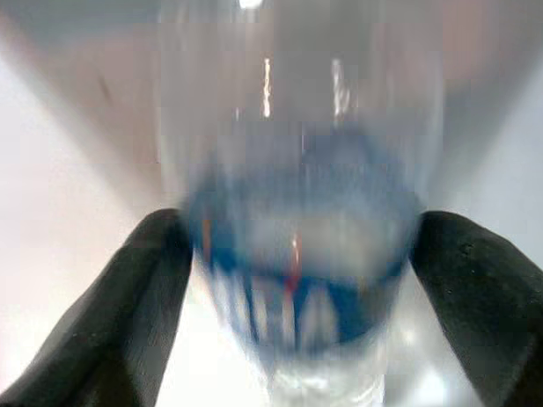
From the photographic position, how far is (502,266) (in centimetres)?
6.7

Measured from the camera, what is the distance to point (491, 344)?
67 mm

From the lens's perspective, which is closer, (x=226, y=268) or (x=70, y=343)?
(x=70, y=343)

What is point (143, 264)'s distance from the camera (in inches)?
2.73

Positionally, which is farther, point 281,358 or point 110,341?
point 281,358

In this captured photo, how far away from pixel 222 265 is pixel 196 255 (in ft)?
0.037

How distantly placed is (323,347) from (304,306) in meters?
0.015

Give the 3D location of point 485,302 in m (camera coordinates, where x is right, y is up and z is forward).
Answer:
(0.041, -0.019, 0.068)

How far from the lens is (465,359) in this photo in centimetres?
7.5

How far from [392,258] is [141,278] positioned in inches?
2.25

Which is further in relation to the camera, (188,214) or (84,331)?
(188,214)

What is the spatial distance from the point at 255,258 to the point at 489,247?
0.049 metres

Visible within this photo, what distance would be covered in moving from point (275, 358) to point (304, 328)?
0.058 feet

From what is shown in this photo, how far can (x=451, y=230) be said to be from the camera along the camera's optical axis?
80 millimetres

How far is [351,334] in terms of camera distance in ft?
0.285

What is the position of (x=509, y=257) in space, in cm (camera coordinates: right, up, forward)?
(4.7, -1.0, 6.9)

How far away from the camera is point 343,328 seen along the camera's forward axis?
0.273 feet

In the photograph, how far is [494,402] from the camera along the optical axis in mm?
67

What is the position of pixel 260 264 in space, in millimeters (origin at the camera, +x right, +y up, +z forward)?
(-2, -13, 79)

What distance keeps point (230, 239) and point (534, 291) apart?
0.195 ft

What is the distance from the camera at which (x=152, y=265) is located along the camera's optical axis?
7.0cm
